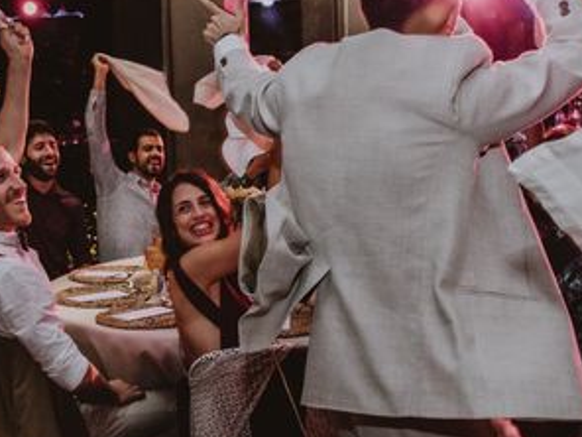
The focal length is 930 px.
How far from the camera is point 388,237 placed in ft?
5.63

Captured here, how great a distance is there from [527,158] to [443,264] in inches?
27.1

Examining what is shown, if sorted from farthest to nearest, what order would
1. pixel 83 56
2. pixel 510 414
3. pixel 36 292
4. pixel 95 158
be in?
1. pixel 83 56
2. pixel 95 158
3. pixel 36 292
4. pixel 510 414

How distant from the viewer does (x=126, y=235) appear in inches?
197

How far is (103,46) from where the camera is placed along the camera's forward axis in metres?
7.60

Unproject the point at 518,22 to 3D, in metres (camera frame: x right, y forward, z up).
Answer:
(3.57, 14.43, 3.07)

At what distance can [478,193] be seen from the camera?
1.76 metres

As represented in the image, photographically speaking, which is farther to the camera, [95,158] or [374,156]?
[95,158]

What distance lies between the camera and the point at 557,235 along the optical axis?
3204mm

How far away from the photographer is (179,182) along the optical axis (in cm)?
330

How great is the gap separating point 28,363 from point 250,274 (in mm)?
1102

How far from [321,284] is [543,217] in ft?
5.80

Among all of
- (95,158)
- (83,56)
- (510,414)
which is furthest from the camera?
(83,56)

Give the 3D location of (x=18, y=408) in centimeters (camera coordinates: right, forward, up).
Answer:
(-82, 283, -57)

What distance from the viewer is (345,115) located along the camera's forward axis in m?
1.74

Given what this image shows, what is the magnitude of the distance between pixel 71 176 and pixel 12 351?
420 centimetres

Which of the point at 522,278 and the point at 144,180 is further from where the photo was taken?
the point at 144,180

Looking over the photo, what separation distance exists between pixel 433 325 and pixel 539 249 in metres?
0.26

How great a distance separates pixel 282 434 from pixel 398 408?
3.58 ft

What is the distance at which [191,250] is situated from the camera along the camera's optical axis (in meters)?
2.97

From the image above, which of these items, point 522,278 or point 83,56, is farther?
point 83,56

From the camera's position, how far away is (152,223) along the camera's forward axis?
505 centimetres

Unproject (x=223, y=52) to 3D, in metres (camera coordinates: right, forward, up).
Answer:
(-0.15, 2.09, 0.38)
